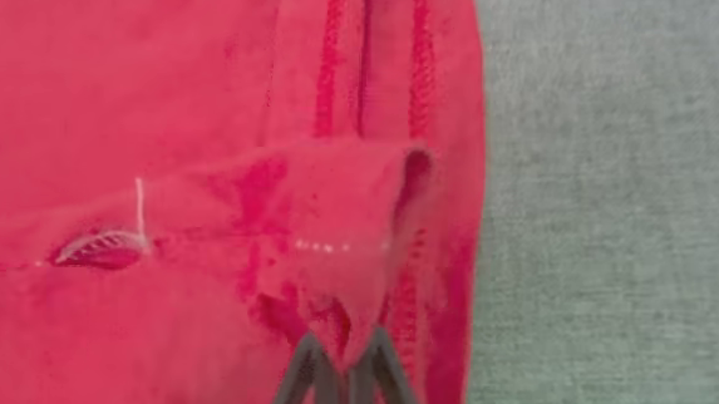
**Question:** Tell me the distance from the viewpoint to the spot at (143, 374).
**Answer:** Maybe 12.3 centimeters.

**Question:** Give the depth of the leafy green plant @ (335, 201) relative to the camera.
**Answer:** This photo doesn't show any leafy green plant.

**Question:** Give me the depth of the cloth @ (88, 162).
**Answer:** About 14.7 centimeters.

